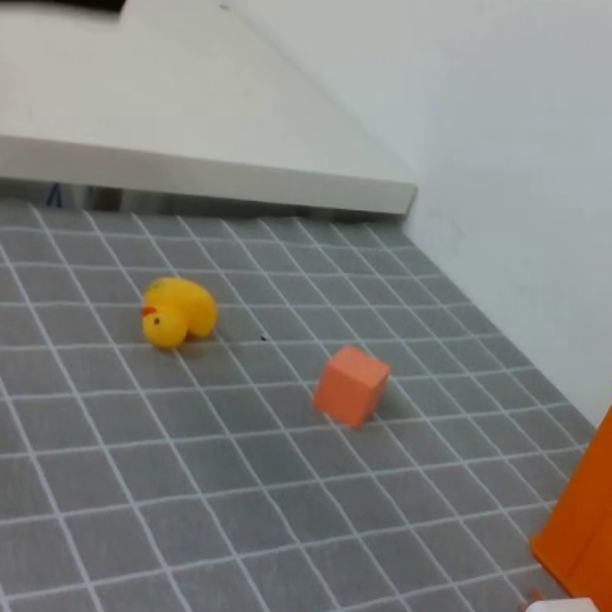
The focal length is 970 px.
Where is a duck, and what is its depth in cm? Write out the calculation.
Pixel: (180, 309)
Edges: (142, 314), (216, 314)
Span in pixels = 216 − 142 = 74 px
Real span ≈ 5.0 cm
Distance = focal length × real span / span in pixels = 970 × 5.0 / 74 = 65.5 cm
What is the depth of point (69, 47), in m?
0.923
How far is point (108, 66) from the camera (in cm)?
92.3
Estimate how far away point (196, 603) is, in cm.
47.9
